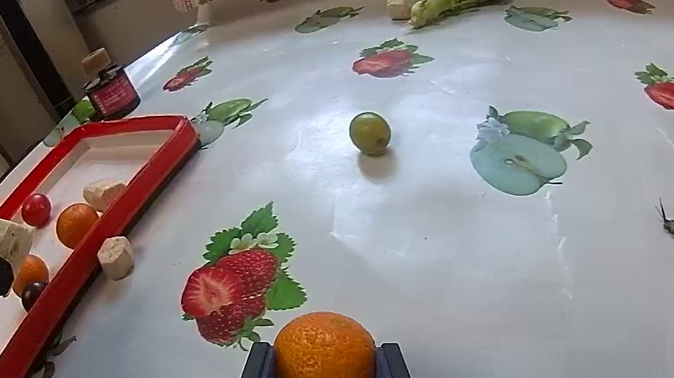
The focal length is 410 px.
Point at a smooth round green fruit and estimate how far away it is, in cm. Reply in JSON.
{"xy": [369, 130], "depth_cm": 24.7}
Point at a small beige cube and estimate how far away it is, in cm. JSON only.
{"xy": [115, 254], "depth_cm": 24.3}
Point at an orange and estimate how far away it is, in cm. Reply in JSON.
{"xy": [324, 354], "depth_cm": 11.4}
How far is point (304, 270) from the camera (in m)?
0.215
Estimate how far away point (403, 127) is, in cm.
27.5
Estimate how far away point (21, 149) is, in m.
1.725
